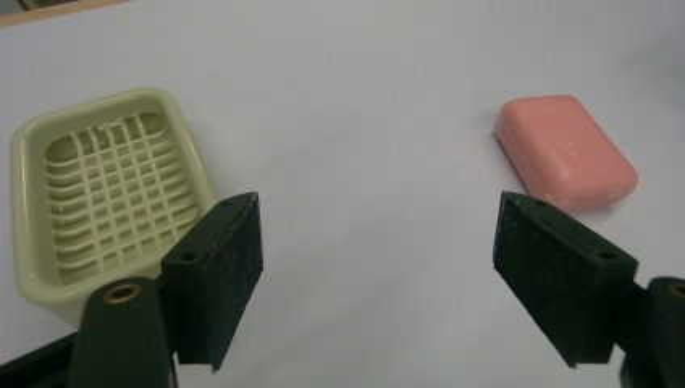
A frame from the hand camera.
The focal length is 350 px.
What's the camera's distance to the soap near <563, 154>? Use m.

Approximately 0.199 m.

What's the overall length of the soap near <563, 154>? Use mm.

Approximately 83 mm.

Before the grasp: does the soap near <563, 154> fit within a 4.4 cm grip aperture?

No.

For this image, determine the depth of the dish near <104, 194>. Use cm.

Approximately 18.6 cm.

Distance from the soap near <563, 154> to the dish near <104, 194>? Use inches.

Approximately 10.0 in.

